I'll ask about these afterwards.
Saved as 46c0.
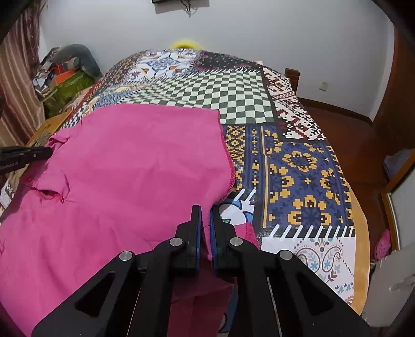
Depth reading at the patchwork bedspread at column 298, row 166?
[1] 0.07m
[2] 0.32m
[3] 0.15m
[3]

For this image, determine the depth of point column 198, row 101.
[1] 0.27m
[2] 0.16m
[1]

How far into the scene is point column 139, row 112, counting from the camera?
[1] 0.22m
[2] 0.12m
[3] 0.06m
[1]

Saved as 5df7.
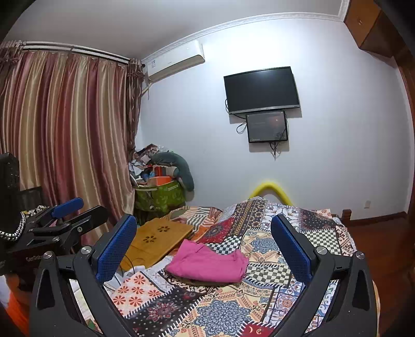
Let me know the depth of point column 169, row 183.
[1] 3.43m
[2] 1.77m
[2]

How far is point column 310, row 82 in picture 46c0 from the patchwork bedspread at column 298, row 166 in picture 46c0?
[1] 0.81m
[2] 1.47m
[2]

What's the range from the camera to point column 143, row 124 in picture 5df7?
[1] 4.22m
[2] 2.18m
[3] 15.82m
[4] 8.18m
[2]

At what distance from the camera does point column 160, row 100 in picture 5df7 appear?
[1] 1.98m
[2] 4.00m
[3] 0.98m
[1]

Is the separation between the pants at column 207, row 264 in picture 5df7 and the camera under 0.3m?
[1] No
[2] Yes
[1]

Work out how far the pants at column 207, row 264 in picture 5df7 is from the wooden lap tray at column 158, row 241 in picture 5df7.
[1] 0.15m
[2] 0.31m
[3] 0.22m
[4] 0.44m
[4]

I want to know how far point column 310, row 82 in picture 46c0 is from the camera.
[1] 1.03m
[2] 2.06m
[1]

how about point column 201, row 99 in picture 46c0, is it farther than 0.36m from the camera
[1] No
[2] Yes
[1]

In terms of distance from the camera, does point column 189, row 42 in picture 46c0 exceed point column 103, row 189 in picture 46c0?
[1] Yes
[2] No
[1]

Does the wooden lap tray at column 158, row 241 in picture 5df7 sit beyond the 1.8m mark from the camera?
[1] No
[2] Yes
[1]

